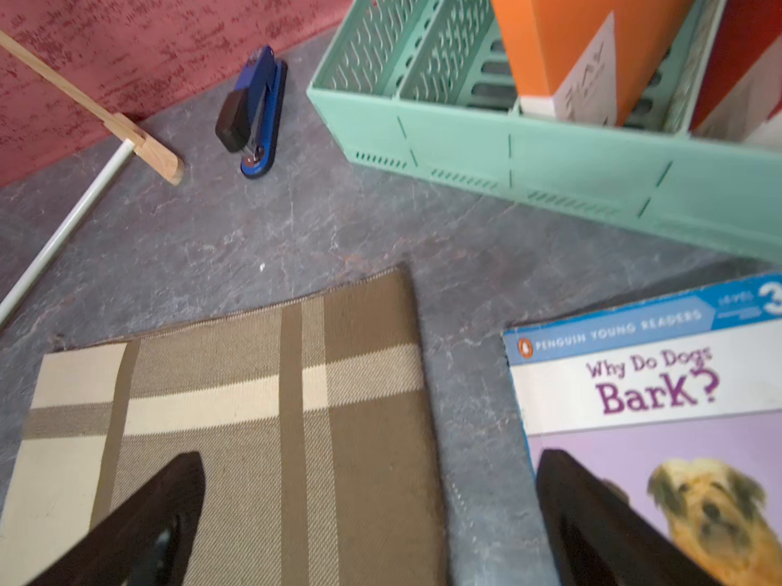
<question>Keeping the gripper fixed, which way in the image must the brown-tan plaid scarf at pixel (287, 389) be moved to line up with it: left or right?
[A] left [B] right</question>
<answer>[B]</answer>
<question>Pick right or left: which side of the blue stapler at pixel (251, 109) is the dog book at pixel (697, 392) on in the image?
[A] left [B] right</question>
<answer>[B]</answer>
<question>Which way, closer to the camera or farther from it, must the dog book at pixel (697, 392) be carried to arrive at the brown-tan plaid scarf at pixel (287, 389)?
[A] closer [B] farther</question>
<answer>[B]</answer>
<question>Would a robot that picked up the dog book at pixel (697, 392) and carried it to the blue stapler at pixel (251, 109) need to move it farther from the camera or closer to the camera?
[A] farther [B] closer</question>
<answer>[A]</answer>
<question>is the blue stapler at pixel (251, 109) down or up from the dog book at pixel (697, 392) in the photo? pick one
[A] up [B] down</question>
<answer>[A]</answer>
